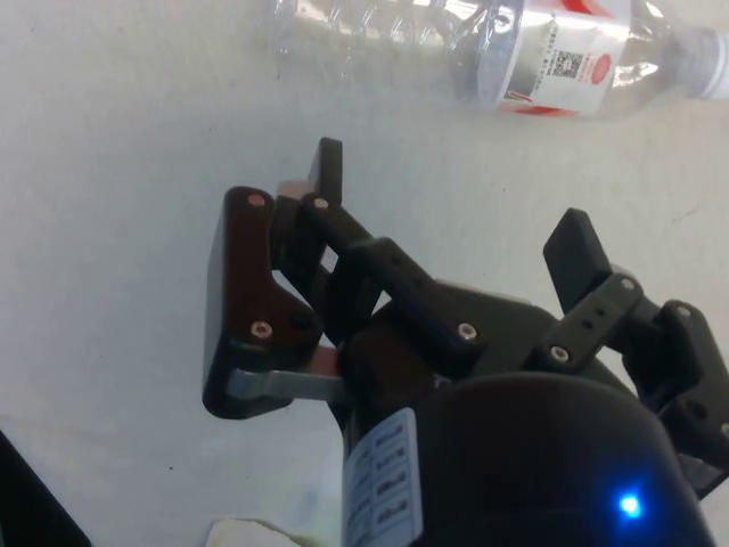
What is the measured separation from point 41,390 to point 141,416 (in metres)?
0.077

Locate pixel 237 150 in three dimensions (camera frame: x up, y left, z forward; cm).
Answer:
(7.8, 7.5, 40.3)

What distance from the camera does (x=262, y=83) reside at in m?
0.376

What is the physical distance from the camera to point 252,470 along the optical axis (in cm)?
61.1

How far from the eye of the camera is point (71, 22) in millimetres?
354

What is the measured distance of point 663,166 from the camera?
41.1 cm

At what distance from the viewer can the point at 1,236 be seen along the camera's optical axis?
44.3cm

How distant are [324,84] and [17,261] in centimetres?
23.8

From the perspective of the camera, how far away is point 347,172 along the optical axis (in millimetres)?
412

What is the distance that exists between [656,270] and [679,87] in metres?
0.157

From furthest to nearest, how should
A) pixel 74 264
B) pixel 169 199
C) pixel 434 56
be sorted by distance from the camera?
1. pixel 74 264
2. pixel 169 199
3. pixel 434 56

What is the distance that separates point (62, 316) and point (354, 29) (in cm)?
28.9

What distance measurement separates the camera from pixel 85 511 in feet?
2.147

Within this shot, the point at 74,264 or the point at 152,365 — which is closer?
the point at 74,264

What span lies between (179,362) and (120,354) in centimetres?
4.3

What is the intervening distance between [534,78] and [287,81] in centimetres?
13.5

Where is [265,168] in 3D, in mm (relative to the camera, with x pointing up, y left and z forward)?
(70, 60, 410)

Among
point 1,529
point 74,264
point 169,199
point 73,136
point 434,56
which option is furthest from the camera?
point 1,529

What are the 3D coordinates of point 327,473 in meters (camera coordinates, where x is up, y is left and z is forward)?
(-0.166, 0.035, 0.613)

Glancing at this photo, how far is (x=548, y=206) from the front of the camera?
0.429m

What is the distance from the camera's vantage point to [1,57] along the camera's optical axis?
365 millimetres

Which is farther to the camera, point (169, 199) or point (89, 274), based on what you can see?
point (89, 274)

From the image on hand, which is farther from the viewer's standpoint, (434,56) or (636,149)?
(636,149)
